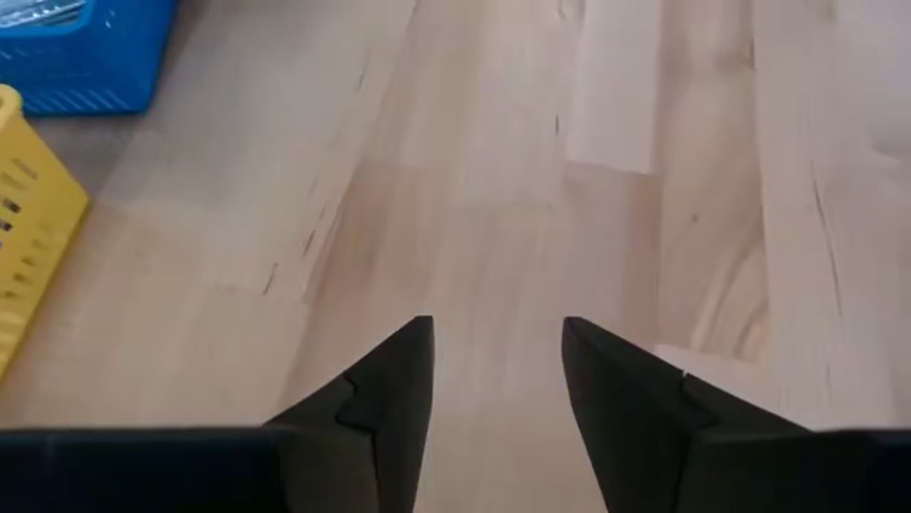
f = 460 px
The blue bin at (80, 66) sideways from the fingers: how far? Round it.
left: 6 inches
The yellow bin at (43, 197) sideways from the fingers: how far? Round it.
left: 7 inches
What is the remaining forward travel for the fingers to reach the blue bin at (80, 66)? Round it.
~4 inches
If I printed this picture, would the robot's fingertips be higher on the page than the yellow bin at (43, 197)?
no
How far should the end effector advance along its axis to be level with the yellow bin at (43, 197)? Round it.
~3 inches
